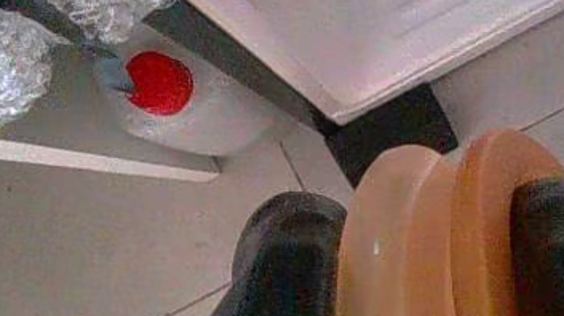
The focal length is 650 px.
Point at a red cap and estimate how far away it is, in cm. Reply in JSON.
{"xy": [162, 82], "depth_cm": 43.0}
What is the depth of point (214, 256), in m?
0.673
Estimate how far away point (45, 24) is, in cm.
17.8
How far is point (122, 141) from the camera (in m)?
0.480
